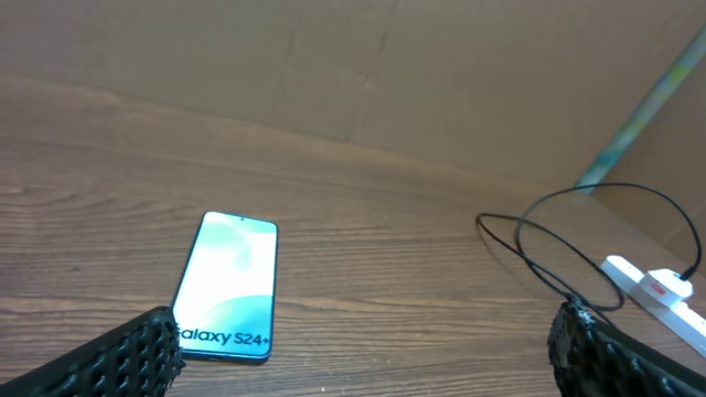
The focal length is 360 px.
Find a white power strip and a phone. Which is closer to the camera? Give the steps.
White power strip: pixel (655, 288), depth: about 51.2 cm
Phone: pixel (224, 299), depth: about 27.7 cm
Compare the depths: 27.7 < 51.2
Answer: phone
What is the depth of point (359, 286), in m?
0.36
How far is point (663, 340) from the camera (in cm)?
47.6
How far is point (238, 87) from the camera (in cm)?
55.8
